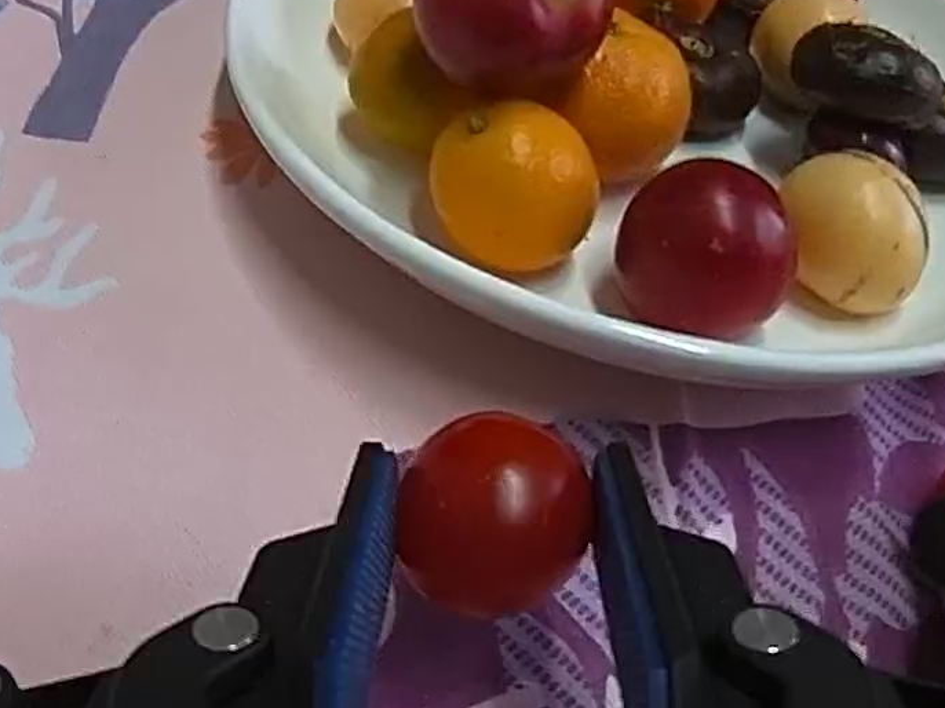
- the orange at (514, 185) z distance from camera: 17.0 centimeters
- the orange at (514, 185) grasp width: 3.5 centimeters
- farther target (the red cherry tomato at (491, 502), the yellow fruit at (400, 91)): the yellow fruit
